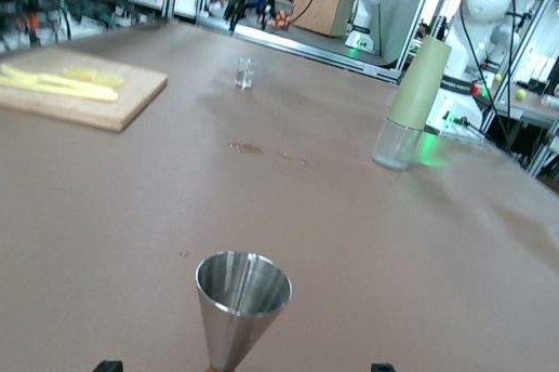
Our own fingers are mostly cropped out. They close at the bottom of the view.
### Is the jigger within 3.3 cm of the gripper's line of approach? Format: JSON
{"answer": true}

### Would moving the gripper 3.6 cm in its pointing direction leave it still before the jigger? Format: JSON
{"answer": true}

